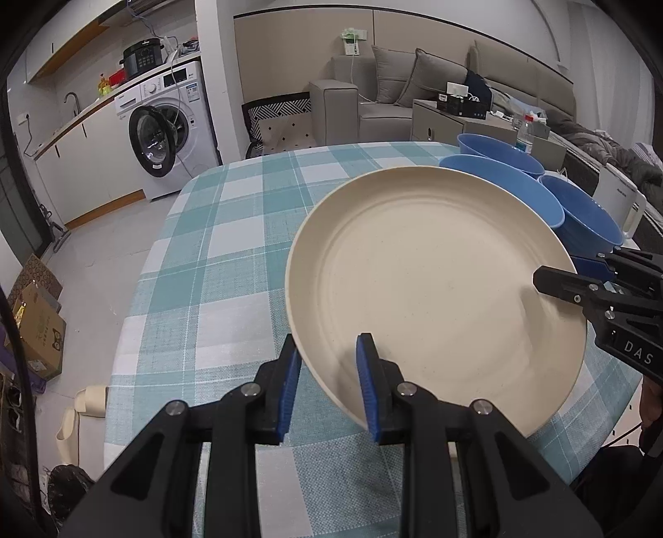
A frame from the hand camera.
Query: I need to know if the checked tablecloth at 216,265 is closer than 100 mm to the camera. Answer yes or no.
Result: no
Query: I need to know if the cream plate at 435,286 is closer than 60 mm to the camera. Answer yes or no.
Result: no
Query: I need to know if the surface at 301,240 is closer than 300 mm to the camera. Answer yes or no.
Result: yes
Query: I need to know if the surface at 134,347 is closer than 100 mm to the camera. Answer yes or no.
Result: no
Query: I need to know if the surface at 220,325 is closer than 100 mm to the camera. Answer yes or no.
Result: no
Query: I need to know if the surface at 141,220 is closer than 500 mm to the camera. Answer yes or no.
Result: no
